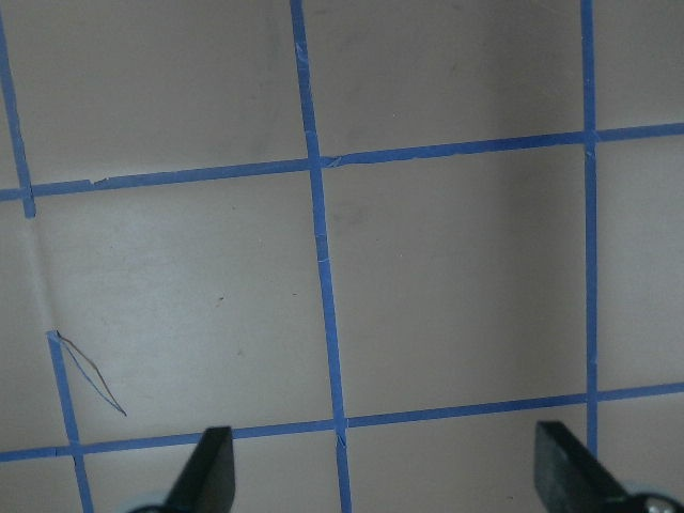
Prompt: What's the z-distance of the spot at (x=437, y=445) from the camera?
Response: about 47.3 cm

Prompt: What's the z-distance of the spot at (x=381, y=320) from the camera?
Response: about 45.0 cm

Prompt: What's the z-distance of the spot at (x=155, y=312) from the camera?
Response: about 44.3 cm

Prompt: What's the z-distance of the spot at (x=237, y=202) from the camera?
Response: about 42.9 cm

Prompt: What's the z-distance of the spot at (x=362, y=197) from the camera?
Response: about 43.1 cm

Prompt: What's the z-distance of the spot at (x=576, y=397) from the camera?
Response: about 46.9 cm

